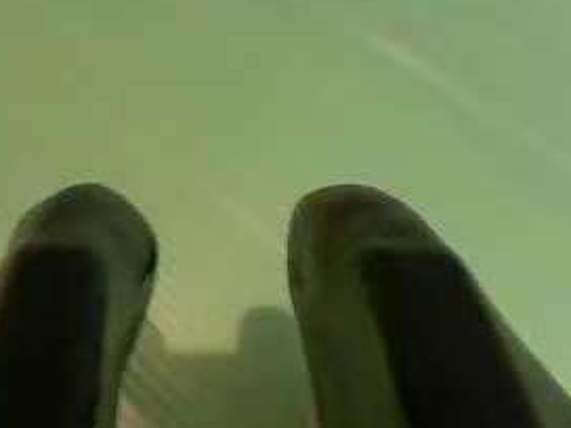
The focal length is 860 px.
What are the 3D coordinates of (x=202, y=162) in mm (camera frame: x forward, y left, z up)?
(181, 18, 11)

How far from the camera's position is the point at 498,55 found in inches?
7.48

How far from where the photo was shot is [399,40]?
0.19 metres

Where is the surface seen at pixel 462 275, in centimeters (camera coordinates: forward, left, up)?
(7.9, -1.5, -0.5)

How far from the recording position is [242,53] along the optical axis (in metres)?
0.20

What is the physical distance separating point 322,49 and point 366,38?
10 mm

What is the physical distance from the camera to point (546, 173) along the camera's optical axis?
0.17m

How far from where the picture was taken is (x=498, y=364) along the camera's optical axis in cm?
7.2

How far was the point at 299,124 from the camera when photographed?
184 millimetres

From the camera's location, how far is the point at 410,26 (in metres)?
0.20

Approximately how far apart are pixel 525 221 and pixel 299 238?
7.9 centimetres

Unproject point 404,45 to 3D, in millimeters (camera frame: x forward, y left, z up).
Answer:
(193, -26, 38)

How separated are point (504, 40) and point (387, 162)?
0.04m

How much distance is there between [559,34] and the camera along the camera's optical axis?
0.631 ft

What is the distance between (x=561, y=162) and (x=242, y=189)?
62mm

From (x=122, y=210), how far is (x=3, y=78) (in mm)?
123

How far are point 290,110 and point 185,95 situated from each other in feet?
0.08

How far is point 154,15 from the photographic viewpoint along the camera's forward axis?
0.20 meters
